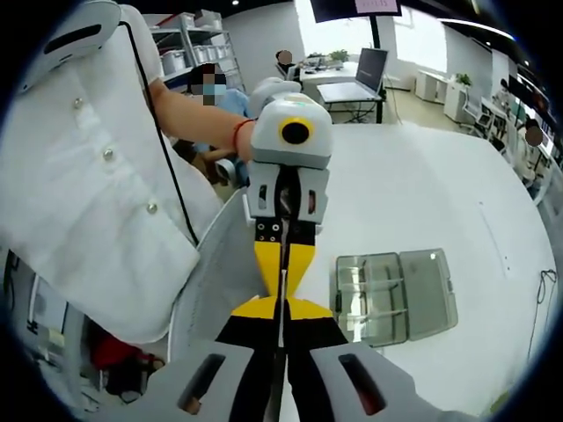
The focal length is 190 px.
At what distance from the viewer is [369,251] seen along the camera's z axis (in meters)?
0.34

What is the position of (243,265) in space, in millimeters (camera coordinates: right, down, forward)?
(-66, 85, 302)

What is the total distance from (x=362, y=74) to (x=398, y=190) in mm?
742

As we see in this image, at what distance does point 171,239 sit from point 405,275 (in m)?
0.36

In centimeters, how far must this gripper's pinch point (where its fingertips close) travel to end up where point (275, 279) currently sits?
2.0

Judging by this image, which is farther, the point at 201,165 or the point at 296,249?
the point at 201,165

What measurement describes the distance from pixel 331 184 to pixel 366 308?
324 mm

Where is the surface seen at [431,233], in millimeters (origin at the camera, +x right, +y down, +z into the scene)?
(342, 43, 324)

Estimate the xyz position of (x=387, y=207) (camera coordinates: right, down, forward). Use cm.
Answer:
(25.4, -1.6, 39.7)

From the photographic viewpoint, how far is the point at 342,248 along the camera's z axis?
361mm

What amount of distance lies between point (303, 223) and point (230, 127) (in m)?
0.18

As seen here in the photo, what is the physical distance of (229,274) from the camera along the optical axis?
278 millimetres

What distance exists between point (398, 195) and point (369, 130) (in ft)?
1.23

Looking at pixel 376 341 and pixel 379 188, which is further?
pixel 379 188

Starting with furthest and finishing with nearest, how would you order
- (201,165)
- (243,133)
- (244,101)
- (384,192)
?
(201,165) > (244,101) > (384,192) > (243,133)

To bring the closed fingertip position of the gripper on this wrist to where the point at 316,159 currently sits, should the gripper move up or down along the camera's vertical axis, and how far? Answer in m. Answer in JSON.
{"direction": "up", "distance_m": 0.114}

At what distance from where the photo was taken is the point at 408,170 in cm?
46.2

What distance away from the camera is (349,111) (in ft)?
7.95

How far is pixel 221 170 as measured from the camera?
1115 mm

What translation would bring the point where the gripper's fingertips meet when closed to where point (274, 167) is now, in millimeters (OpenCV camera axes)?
(-11, -108, 52)

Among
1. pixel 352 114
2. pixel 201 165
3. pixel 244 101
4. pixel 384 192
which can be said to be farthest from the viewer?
pixel 352 114

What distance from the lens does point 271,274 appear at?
0.14m

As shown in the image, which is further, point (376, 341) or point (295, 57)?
point (295, 57)

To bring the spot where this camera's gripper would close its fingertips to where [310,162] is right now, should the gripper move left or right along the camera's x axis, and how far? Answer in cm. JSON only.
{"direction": "right", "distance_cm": 2.3}

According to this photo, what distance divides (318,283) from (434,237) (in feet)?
0.94

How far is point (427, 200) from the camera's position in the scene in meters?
0.38

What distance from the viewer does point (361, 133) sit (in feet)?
2.08
